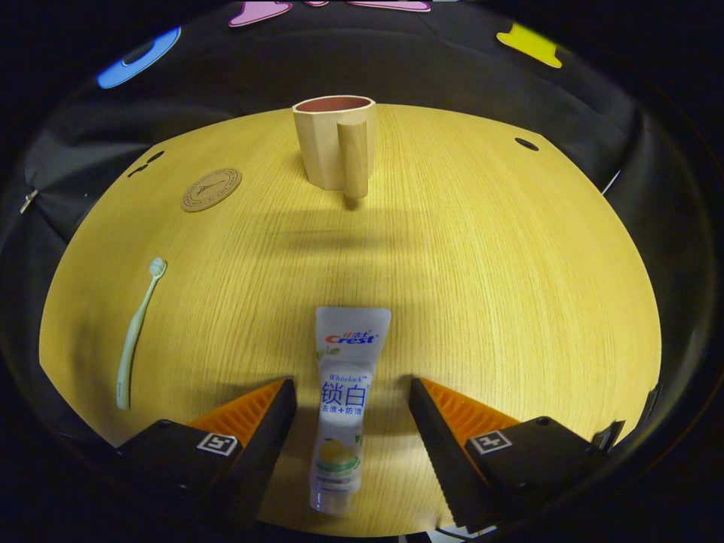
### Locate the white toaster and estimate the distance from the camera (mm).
I can't answer that: there isn't a white toaster in the photo.

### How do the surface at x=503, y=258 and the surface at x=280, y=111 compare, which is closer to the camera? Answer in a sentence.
The surface at x=503, y=258 sits closer.

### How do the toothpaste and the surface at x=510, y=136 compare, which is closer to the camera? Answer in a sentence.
That's the toothpaste.

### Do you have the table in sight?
Yep.

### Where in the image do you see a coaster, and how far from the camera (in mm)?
x=212, y=189, 261 mm

